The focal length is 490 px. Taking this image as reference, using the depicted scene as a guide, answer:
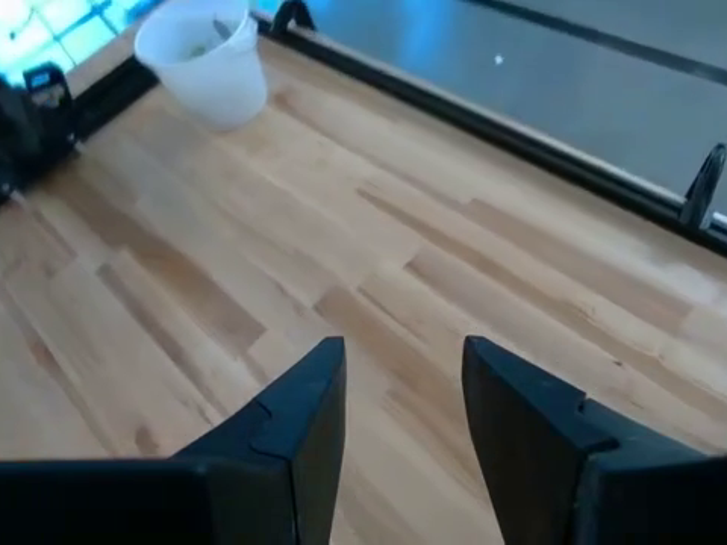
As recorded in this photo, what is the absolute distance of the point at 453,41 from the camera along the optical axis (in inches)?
81.40

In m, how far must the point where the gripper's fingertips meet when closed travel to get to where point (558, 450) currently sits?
0.047

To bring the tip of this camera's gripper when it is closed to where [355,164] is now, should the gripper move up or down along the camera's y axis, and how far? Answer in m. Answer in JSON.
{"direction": "up", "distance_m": 0.148}

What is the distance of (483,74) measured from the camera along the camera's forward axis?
6.300ft

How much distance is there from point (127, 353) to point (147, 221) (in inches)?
6.91

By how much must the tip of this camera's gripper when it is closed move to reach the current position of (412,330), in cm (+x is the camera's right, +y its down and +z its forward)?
(3.6, 3.7, 35.9)

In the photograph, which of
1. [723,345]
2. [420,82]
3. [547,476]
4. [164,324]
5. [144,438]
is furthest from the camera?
[420,82]

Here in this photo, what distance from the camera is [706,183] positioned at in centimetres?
43.3

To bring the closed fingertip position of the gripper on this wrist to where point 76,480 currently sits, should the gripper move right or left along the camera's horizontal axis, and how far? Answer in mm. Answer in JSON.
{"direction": "left", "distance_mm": 32}

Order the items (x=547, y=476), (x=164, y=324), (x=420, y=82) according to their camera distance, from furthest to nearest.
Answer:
(x=420, y=82), (x=164, y=324), (x=547, y=476)

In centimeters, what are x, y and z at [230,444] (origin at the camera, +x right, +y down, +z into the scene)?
(-1.7, 2.1, 6.1)

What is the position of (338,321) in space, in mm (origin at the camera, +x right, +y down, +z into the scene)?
(-24, 49, 489)

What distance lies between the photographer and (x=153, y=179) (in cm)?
64.6

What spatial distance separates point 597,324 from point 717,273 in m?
0.118

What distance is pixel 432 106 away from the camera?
597 mm

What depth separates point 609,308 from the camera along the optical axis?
0.441 metres

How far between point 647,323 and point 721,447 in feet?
0.357

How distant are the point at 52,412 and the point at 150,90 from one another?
491 millimetres

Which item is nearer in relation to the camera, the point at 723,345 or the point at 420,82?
the point at 723,345

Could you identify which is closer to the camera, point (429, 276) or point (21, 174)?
point (429, 276)

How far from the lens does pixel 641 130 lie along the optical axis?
5.441 feet

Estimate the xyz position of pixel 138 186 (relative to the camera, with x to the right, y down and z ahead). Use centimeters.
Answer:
(-29.5, -11.2, 64.5)

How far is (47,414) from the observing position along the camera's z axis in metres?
0.501

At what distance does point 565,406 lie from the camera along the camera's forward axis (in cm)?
7.2

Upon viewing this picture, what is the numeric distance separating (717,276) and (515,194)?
0.646 feet

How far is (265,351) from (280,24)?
509 millimetres

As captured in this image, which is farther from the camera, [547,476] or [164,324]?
[164,324]
